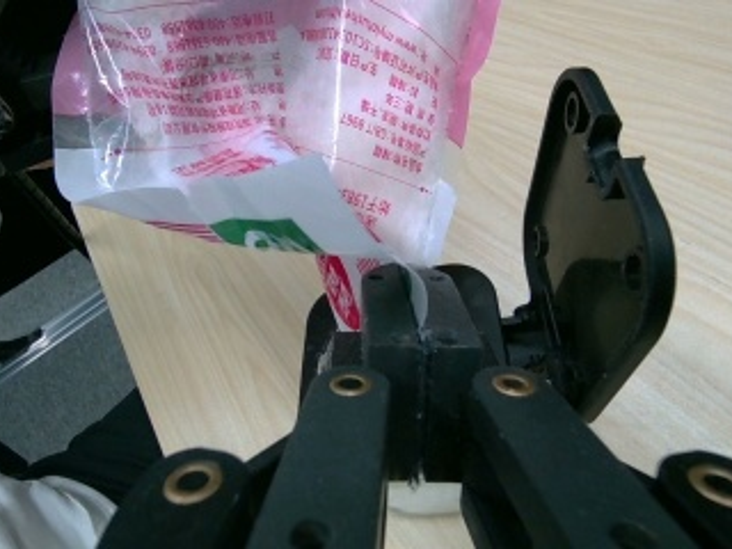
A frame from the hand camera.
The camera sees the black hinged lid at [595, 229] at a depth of 0.114 m.
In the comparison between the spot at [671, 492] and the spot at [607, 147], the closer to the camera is the spot at [671, 492].
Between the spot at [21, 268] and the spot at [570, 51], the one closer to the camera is the spot at [570, 51].
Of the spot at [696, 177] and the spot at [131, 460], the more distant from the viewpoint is the spot at [131, 460].
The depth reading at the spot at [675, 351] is 0.228 m.
